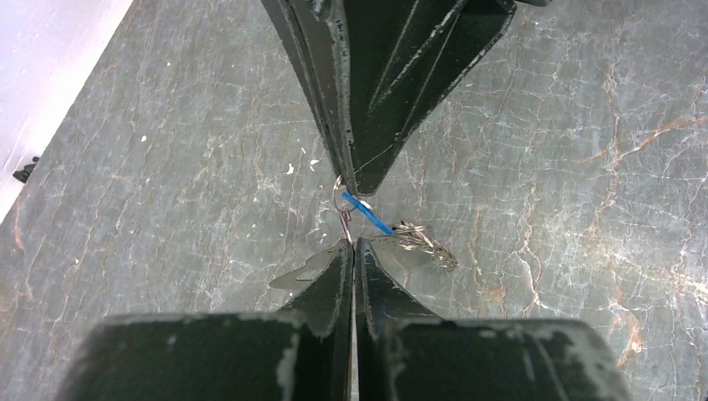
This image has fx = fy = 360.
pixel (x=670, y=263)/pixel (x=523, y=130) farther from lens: pixel (x=523, y=130)
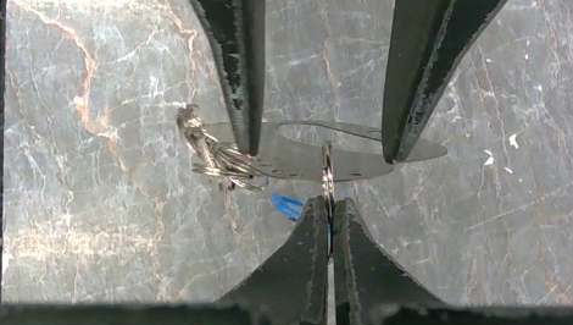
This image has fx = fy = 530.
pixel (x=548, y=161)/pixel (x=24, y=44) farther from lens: pixel (x=548, y=161)
